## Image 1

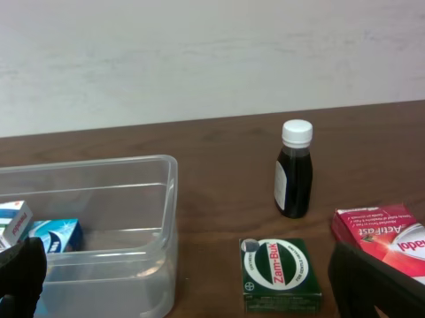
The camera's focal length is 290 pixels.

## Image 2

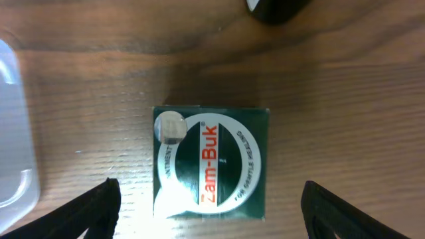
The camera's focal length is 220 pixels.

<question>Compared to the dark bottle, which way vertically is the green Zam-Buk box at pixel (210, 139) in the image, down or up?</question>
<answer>down</answer>
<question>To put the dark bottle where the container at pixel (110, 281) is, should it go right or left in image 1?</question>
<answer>left</answer>
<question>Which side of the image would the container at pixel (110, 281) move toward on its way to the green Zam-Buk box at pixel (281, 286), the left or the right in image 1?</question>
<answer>right</answer>
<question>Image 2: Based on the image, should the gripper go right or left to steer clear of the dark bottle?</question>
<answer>left</answer>
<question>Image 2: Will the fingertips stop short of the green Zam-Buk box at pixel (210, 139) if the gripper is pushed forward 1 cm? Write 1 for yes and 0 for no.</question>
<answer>1</answer>
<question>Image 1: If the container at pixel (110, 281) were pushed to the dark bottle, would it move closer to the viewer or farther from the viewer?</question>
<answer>farther</answer>
